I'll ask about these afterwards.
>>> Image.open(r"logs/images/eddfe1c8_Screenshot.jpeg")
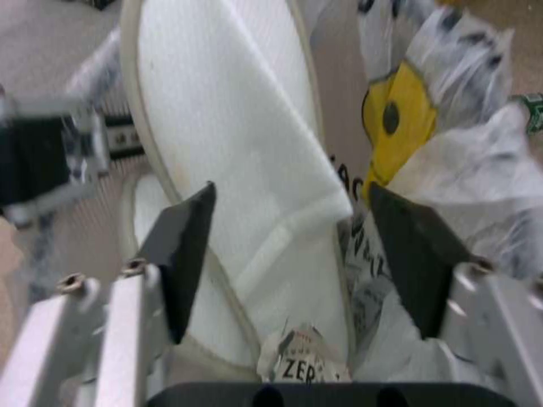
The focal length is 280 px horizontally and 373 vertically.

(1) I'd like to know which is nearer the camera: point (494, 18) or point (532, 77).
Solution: point (532, 77)
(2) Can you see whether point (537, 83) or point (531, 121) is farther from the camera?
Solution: point (537, 83)
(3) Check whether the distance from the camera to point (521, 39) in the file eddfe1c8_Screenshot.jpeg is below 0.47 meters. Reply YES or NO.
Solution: NO
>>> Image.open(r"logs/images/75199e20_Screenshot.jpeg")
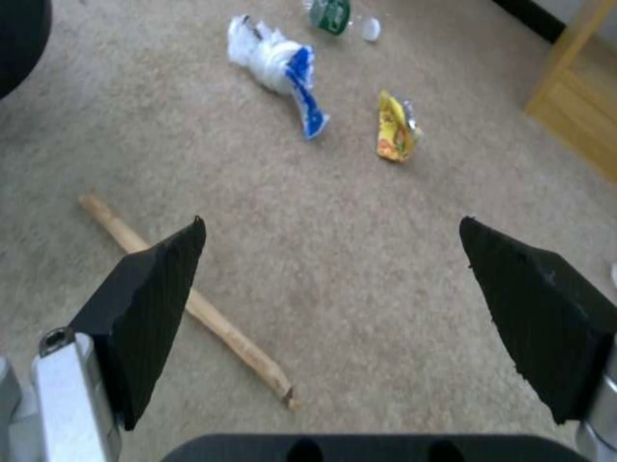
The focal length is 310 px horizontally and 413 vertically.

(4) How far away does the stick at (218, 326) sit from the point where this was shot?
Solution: approx. 0.279 meters
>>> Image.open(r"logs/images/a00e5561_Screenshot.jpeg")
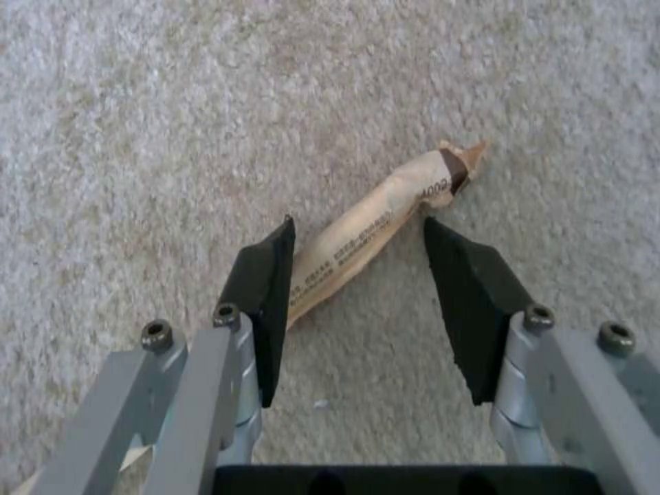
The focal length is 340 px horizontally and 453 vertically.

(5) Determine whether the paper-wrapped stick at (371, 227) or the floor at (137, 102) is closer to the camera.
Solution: the paper-wrapped stick
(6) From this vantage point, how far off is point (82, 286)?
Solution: approx. 0.138 meters
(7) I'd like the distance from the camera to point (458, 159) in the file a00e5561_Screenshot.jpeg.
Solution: approx. 0.115 meters
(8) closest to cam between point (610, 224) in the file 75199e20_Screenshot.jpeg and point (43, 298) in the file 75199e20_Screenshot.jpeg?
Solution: point (43, 298) in the file 75199e20_Screenshot.jpeg
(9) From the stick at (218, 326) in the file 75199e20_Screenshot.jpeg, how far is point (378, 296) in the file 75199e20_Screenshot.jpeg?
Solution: approx. 0.173 meters
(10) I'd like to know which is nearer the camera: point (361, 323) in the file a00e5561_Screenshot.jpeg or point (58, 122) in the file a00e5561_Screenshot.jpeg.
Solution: point (361, 323) in the file a00e5561_Screenshot.jpeg
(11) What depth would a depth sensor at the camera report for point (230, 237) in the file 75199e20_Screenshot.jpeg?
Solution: approx. 0.333 meters
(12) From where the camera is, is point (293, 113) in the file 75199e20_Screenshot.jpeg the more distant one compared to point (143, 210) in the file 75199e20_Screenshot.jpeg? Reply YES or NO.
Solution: YES
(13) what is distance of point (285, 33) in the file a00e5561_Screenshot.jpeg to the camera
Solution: approx. 0.133 meters
